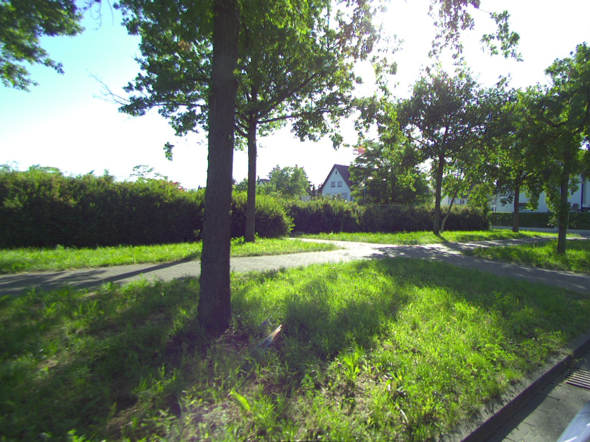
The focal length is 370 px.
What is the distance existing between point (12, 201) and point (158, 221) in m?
4.25

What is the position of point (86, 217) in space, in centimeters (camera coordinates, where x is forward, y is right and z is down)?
(1258, -700, -12)

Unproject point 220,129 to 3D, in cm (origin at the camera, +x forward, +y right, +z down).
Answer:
(391, -79, -93)

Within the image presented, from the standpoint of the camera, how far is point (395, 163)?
21056 millimetres

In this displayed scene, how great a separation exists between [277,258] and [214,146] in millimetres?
5854

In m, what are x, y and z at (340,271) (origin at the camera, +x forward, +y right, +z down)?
(7.50, 0.95, 0.99)

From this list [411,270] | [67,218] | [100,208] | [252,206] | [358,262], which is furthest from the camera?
[252,206]

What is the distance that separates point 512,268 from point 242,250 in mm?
7271

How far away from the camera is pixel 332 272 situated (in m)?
7.03

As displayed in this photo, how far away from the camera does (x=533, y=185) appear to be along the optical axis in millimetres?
25353

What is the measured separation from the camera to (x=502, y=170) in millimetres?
29556

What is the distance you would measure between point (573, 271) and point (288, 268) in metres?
7.49

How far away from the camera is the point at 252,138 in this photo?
12.8 meters

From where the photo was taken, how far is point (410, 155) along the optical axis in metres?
19.6

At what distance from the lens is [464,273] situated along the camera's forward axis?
7626 millimetres

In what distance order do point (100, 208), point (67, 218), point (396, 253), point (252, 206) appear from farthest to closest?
point (252, 206) > point (100, 208) > point (67, 218) > point (396, 253)

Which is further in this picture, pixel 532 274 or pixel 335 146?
pixel 335 146

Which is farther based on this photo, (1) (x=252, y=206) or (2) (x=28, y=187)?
(1) (x=252, y=206)

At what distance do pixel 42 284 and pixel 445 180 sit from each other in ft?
79.8

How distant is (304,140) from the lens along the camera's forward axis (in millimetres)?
11965

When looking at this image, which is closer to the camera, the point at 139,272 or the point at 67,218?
the point at 139,272

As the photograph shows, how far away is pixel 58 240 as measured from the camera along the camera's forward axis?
12.0 meters

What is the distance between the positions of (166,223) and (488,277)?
10918 millimetres
